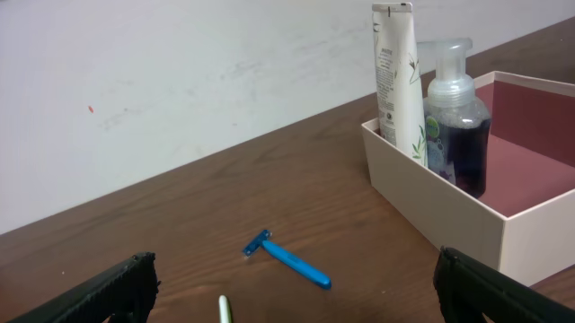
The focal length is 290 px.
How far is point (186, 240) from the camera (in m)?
0.399
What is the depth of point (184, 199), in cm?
49.3
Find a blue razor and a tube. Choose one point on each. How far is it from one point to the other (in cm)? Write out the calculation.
Blue razor: at (310, 273), depth ≈ 28.5 cm
Tube: at (400, 95), depth ≈ 29.0 cm
Gap in the image plane ≈ 19.7 cm
Depth gap = 29.0 − 28.5 = 0.5 cm
Distance = √(gap in the image plane² + depth gap²) = √(19.7² + 0.5²) = 19.7 cm
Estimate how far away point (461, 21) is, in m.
0.643
